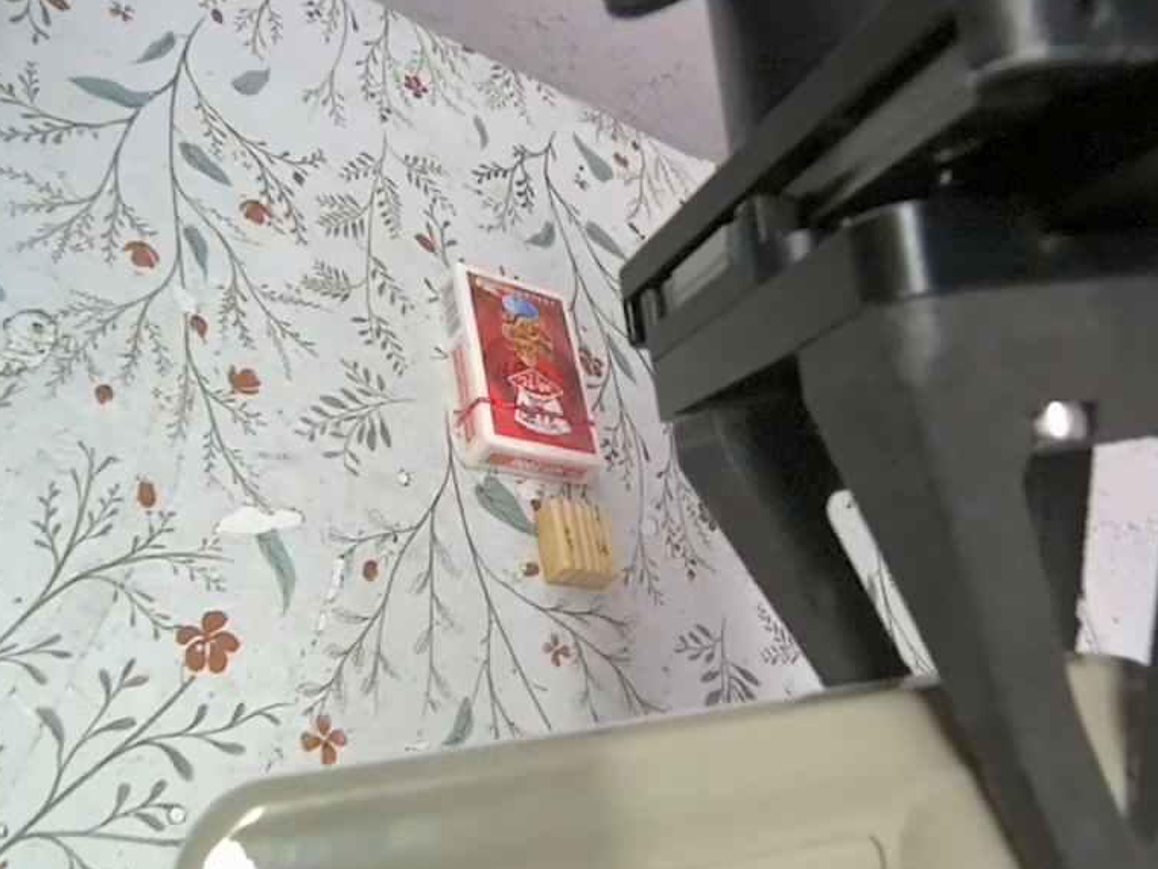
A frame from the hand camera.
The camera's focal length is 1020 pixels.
what length is the red card box
I need it in mm.

The real-world length of the red card box comes to approximately 92 millimeters.

What's the camera's distance to the small wooden block? I need it in mm.

Judging by eye, the small wooden block is 415 millimeters from the camera.

Give the depth of the red card box relative to the camera. I need it in mm.

The z-distance from the camera to the red card box is 438 millimeters.

Measure how far the small wooden block at (569, 545) and the red card box at (522, 372) are from each other. I need it in mm.

Taking depth into account, the small wooden block and the red card box are 75 millimeters apart.

